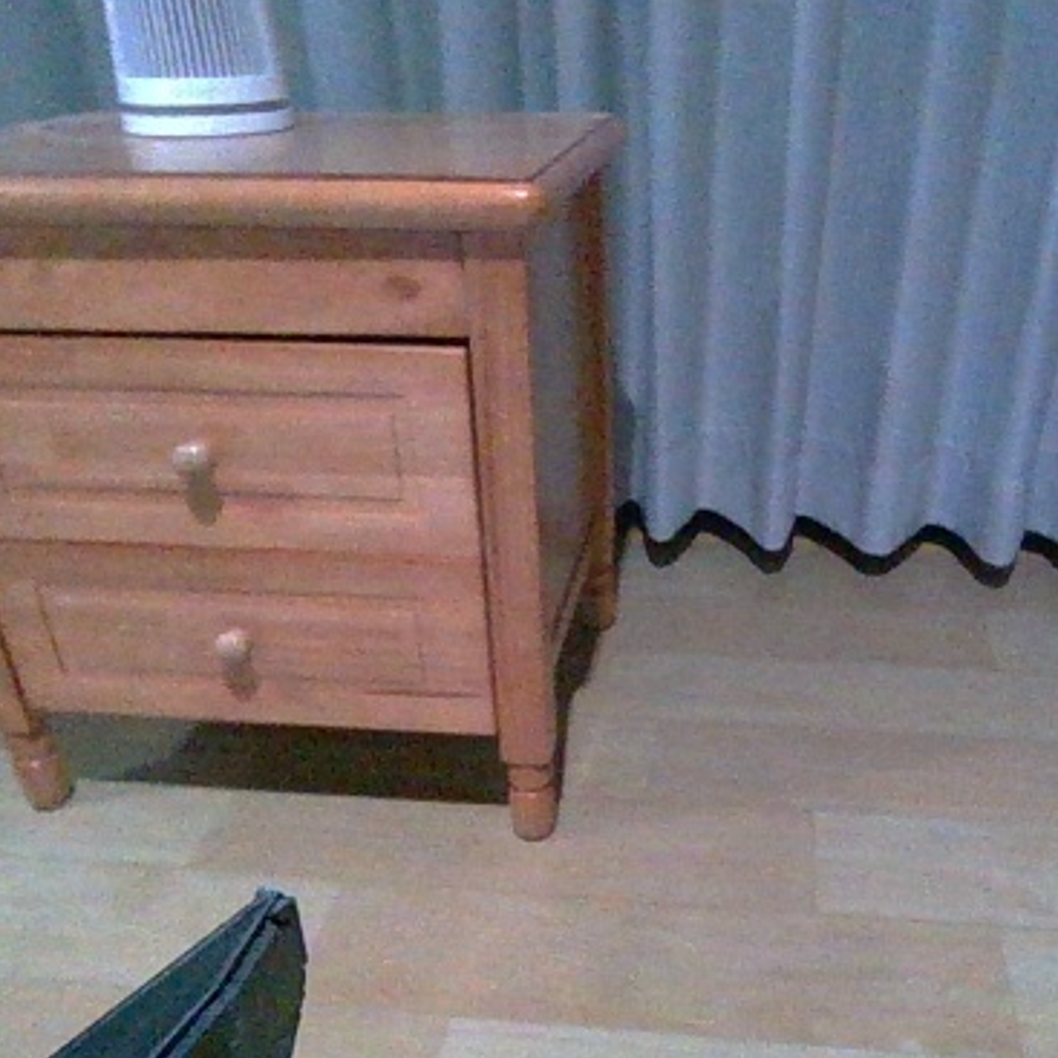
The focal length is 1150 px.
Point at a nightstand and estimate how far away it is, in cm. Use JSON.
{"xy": [249, 407], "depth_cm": 72.4}
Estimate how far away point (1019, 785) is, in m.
1.01
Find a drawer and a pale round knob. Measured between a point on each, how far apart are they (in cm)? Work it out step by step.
Drawer: pixel (159, 442), depth: about 73.9 cm
Pale round knob: pixel (237, 644), depth: about 78.9 cm
Offset across the image: about 13.3 cm
Depth offset = 78.9 - 73.9 = 5.0 cm
Straight-line distance = sqrt(offset across the image^2 + depth offset^2) = sqrt(13.3^2 + 5.0^2) = 14.2 cm
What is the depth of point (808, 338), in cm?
104.7
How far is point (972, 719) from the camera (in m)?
1.10
